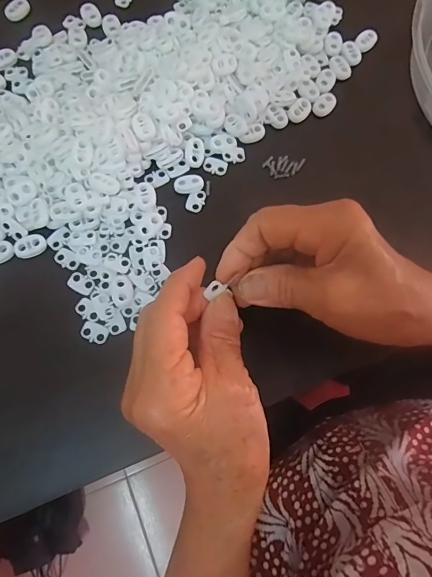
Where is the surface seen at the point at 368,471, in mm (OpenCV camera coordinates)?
(113, 135, 300)

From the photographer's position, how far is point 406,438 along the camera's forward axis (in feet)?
1.061

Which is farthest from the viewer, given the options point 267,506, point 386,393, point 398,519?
point 386,393

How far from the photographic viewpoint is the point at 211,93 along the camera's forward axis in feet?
1.041

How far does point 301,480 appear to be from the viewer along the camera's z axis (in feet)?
1.112

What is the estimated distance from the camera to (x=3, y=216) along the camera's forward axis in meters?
0.288

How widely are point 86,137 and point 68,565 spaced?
961mm

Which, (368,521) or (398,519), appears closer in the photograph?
(398,519)

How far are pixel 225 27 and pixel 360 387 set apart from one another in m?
0.437

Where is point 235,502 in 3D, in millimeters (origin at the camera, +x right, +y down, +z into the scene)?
(10, 106, 200)

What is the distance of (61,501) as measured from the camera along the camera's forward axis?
0.886m

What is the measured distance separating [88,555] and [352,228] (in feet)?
3.322

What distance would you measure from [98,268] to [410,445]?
278 millimetres

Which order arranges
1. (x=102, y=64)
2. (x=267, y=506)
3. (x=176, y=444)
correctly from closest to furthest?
(x=176, y=444) < (x=102, y=64) < (x=267, y=506)

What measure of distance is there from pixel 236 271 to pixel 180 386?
0.079 m

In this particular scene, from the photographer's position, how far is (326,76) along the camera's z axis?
0.339 meters

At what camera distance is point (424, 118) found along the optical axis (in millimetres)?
336

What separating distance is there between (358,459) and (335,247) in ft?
0.706

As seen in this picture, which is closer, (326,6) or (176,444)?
(176,444)

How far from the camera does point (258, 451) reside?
7.92 inches

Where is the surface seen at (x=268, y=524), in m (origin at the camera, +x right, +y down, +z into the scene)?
(0.044, 0.198, 0.340)

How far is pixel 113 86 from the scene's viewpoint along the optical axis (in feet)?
1.014

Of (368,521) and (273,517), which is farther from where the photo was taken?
(273,517)
